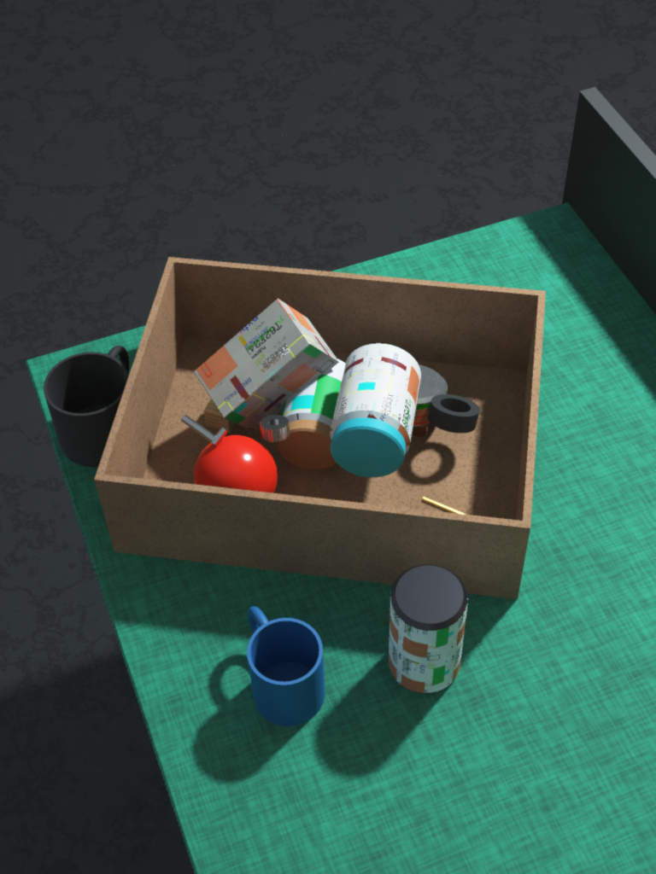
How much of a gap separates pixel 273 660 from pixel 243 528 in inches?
4.96

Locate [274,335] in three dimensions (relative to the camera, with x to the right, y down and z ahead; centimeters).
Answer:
(-5.3, -10.0, 125.4)

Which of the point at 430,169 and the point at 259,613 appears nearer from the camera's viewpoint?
the point at 259,613

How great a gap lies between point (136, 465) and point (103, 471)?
0.110 metres

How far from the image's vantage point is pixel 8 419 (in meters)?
2.266

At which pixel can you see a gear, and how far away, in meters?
(274, 428), 1.248 meters

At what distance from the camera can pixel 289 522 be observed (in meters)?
1.174

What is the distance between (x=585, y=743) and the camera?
1.122 meters

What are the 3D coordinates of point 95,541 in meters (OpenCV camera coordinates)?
(-0.234, 0.105, 1.270)

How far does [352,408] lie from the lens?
1189mm

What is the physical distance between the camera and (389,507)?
1.141 metres

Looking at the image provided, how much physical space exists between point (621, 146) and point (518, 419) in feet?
1.090

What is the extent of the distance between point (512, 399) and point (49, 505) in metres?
1.036

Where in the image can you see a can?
(426, 627)

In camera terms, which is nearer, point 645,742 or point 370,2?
point 645,742

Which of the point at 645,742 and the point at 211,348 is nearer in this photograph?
the point at 645,742

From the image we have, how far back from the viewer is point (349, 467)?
121.4 centimetres

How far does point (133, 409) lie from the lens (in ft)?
4.102

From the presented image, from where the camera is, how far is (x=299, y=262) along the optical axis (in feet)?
8.211
